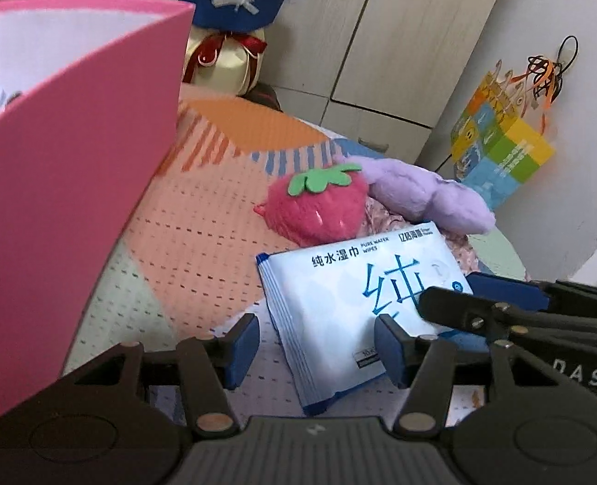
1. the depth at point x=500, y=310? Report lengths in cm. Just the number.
12.1
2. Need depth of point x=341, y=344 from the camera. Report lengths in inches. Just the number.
6.0
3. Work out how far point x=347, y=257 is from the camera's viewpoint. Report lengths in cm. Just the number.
17.8
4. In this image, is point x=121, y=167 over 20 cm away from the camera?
nope
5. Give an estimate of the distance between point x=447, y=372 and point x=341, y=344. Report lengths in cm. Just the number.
7.6
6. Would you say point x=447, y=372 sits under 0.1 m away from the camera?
yep
